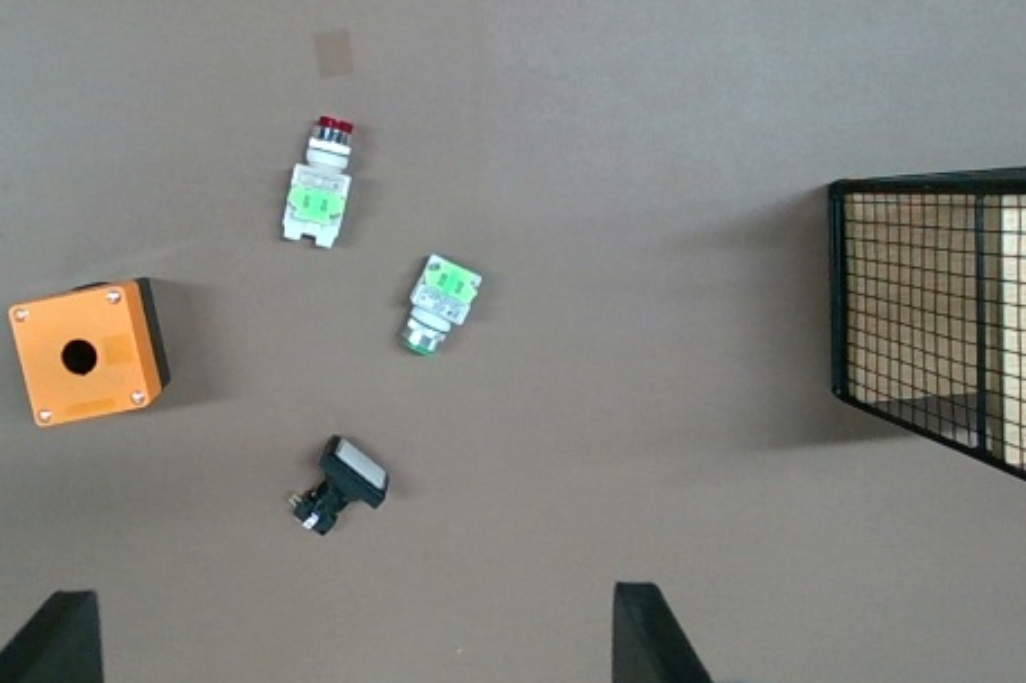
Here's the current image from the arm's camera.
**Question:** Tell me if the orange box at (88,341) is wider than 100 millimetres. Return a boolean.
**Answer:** false

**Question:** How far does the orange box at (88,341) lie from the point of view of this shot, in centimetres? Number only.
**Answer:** 53.0

